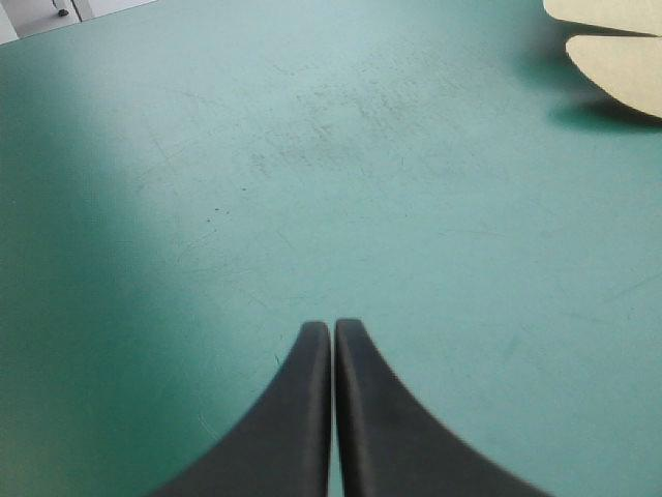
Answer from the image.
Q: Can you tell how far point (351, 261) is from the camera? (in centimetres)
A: It's about 37.5 centimetres away.
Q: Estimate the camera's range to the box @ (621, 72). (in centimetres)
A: Estimated at 44.6 centimetres.
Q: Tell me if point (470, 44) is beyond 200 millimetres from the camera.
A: yep
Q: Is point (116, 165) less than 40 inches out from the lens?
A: yep
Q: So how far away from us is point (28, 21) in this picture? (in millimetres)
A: It's 1866 millimetres away.
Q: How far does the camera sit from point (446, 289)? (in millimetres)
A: 353 millimetres, roughly.
